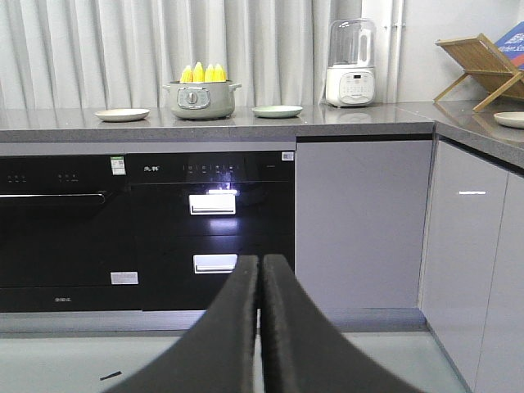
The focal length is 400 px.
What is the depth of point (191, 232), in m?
1.480
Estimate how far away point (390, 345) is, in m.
1.493
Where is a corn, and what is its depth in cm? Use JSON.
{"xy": [199, 74], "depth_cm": 160.2}
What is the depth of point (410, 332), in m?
1.561
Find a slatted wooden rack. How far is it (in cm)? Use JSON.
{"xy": [483, 61], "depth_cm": 156.2}
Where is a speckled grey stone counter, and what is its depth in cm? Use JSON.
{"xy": [360, 121], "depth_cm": 138.3}
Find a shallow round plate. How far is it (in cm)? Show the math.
Location: (122, 115)
Edges: (95, 115), (147, 115)
Apparent size = 147 - 95 = 52 px
Actual size ≈ 18.4 cm
Depth = focal length * actual size / apparent size = 400 * 18.4 / 52 = 141.5 cm
